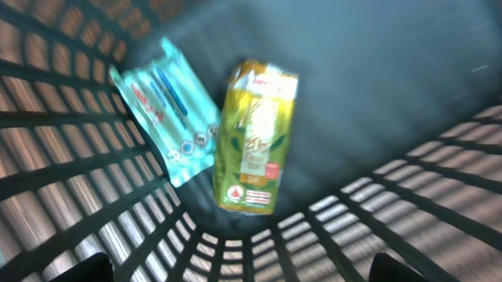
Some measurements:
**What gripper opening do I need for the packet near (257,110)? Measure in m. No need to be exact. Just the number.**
0.06

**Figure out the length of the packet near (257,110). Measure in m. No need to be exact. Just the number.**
0.14

